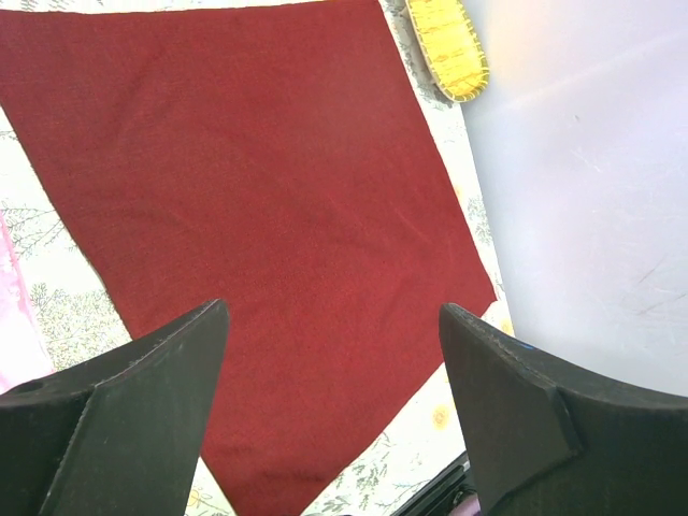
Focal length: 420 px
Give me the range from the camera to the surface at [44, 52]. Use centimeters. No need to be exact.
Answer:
33 cm
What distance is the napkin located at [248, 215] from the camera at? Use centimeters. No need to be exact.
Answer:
42 cm
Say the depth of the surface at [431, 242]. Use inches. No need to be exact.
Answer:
24 in
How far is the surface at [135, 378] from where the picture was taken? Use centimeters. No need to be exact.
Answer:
8 cm
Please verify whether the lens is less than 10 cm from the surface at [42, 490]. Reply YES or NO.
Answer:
YES
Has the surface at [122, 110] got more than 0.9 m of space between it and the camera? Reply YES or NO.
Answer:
NO
